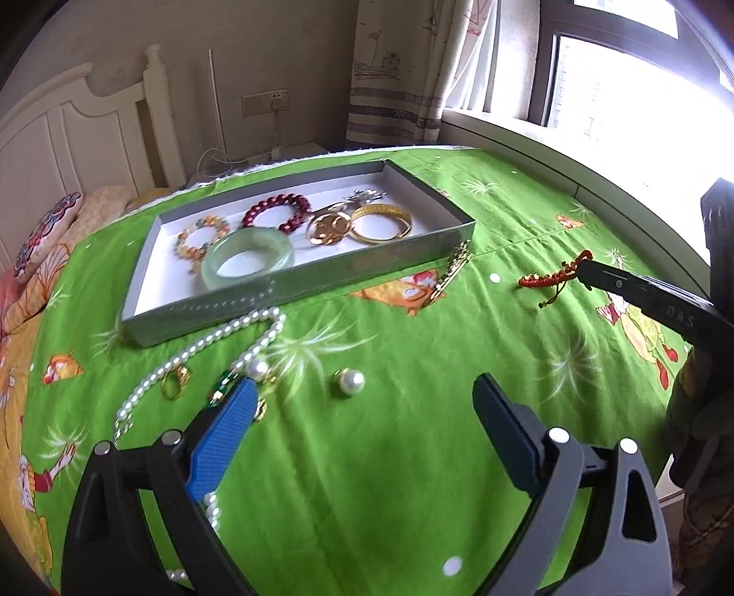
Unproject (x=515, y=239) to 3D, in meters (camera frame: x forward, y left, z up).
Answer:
(0.260, -0.156, 0.066)

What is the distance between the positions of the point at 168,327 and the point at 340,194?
23.6cm

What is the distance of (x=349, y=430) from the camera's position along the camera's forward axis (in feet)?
0.45

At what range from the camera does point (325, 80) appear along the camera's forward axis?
81.7 centimetres

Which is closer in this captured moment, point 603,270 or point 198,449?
point 198,449

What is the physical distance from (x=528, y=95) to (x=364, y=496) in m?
1.09

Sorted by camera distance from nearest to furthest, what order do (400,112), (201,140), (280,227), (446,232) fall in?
(446,232), (280,227), (400,112), (201,140)

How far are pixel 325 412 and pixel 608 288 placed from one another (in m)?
0.20

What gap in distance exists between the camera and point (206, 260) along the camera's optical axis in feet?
0.65

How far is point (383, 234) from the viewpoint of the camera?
10.03 inches

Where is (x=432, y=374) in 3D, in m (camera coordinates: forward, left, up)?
(0.161, -0.039, -0.043)

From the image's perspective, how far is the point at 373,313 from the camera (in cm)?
19.2

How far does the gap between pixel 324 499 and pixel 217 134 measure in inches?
42.20

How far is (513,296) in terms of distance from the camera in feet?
0.68

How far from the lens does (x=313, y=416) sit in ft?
0.46

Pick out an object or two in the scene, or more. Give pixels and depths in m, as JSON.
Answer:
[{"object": "green bedspread", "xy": [412, 458], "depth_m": 0.127}, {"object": "grey tray", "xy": [404, 249], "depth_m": 0.207}]

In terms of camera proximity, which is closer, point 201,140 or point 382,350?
point 382,350

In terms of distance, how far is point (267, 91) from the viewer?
30.15 inches
